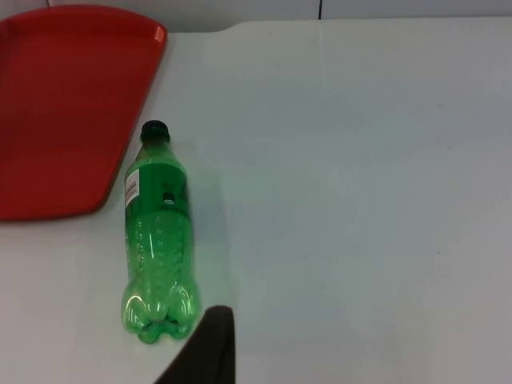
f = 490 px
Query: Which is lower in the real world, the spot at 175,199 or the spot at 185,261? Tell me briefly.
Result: It's the spot at 185,261.
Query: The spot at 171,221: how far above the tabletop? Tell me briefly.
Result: It's 5.3 cm up.
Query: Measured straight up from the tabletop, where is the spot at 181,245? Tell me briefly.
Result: Its height is 4.2 cm.
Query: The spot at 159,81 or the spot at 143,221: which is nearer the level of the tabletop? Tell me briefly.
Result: It's the spot at 159,81.
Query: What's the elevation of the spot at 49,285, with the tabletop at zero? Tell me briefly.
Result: It's 0.0 cm up.
